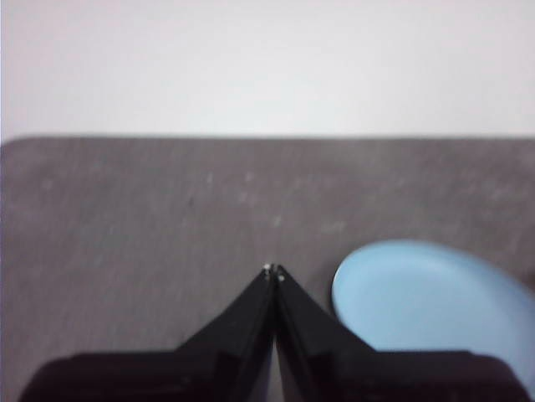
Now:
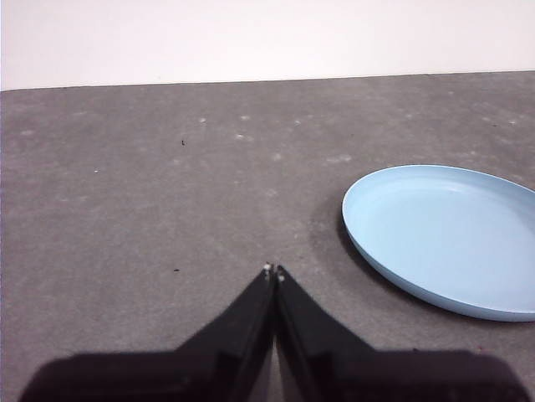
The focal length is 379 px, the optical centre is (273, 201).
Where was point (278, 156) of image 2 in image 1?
[278, 220]
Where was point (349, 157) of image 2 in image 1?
[343, 225]
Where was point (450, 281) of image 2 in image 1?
hidden
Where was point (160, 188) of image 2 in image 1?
[169, 251]
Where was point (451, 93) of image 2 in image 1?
[441, 160]
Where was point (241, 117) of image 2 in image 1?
[245, 177]
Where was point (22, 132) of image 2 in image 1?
[42, 184]
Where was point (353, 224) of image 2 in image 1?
[343, 296]
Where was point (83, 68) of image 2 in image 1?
[101, 119]
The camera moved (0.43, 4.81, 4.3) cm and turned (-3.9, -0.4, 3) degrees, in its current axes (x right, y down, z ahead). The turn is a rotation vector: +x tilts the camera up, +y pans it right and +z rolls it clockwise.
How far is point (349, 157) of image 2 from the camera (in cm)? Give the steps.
In image 1: (343, 225)
Lens distortion: small
Corrected for the turn = (343, 225) rotated by (3.9, 0.4, -3) degrees = (346, 195)
Disparity in y = 195 - 157 = 38 px
Pixels from centre = 195 - 201 = -6 px
Depth = (focal length * move down - pixels from centre * move ahead) / disparity = (379 * 4.81 - (-6) * 4.3) / 38 = (1822.99 - (-25.8)) / 38 = 1848.79 / 38 = 48.7 cm
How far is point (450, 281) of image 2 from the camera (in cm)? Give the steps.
In image 1: hidden, so can't triangulate
Depth ≈ 29.1 cm
